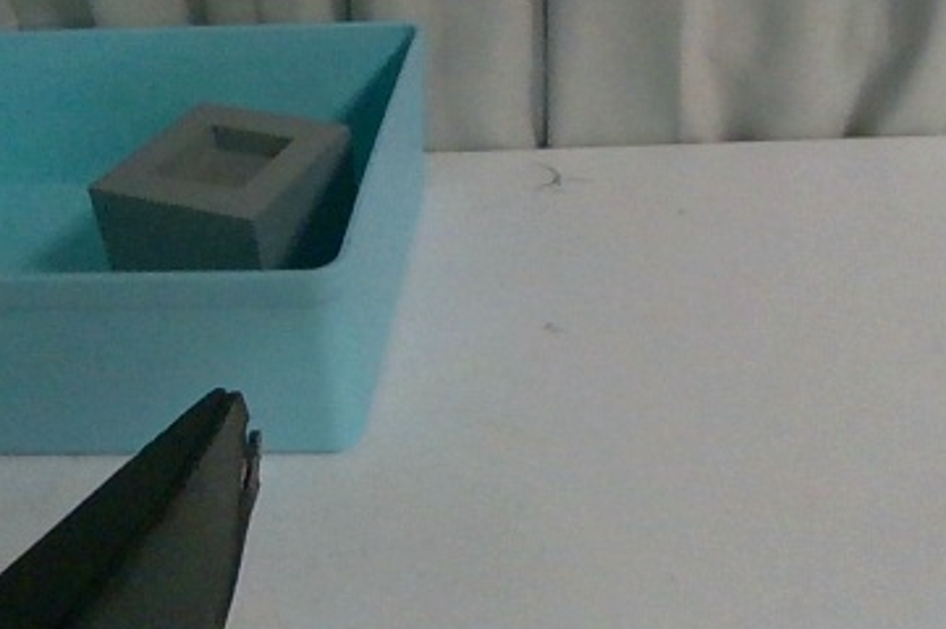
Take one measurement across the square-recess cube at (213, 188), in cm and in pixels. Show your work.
Actual span ≈ 10.7 cm
Opposite edges: (90, 188), (326, 188)
Span in pixels = 326 − 90 = 236 px
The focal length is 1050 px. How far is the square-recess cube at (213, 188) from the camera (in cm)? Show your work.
Distance = focal length × actual span ÷ span in pixels = 1050 × 10.7 ÷ 236 = 47.6 cm
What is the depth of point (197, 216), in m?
0.468
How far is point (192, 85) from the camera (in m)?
0.605
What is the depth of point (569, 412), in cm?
47.3
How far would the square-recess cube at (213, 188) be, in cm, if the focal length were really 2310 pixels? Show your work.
Distance = focal length × actual span ÷ span in pixels = 2310 × 10.7 ÷ 236 = 104.7 cm
